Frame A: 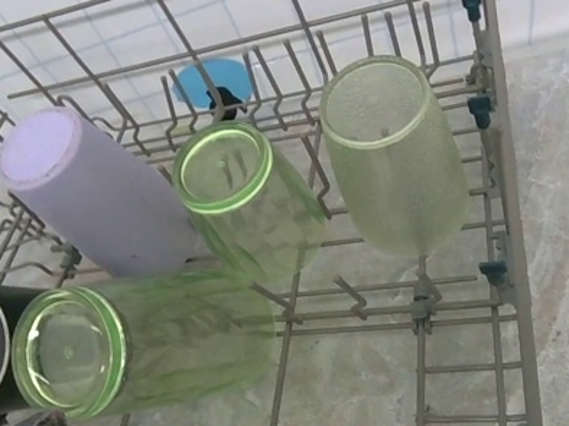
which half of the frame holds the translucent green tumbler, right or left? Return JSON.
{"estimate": "left"}
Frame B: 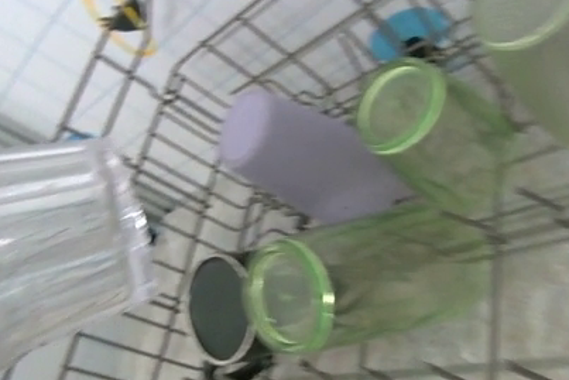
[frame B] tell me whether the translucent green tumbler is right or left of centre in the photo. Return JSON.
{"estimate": "right"}
